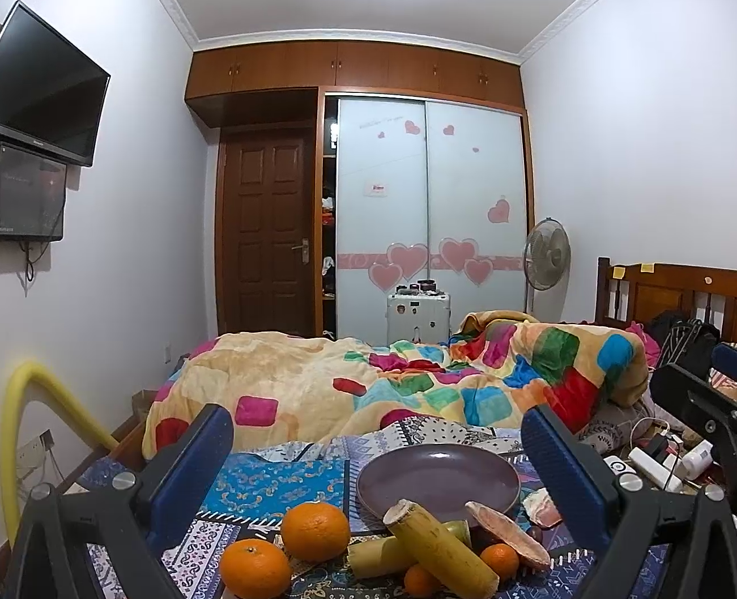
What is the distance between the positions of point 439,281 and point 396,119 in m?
1.177

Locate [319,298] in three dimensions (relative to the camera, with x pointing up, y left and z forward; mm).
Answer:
(4, 315, 2219)

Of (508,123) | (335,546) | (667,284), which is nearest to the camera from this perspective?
(335,546)

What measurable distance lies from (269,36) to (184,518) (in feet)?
9.328

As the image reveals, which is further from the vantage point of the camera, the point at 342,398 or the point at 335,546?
the point at 342,398

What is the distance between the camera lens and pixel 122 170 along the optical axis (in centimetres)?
137.1

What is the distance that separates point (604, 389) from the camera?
2.145 feet

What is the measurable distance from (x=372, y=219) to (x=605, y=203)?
1.461 meters

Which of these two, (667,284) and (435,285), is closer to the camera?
(667,284)

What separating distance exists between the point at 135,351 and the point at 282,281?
1410 mm

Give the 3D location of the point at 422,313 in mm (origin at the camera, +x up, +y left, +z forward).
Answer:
(-79, -304, 1939)

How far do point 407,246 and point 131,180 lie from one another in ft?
5.770

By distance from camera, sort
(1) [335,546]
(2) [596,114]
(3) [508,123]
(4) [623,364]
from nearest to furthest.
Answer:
(1) [335,546], (4) [623,364], (2) [596,114], (3) [508,123]

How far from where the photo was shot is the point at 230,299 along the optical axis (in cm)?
278.8

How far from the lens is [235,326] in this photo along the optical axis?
281.0cm

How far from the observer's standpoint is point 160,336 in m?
1.889

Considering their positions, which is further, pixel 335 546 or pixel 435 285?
pixel 435 285

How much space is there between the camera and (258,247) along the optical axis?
2.760m

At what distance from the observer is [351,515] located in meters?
0.336

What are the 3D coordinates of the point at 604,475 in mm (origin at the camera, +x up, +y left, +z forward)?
(-45, -60, 65)

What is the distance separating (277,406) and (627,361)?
809 mm

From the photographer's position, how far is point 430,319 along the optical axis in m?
1.934

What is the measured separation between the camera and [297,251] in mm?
2781
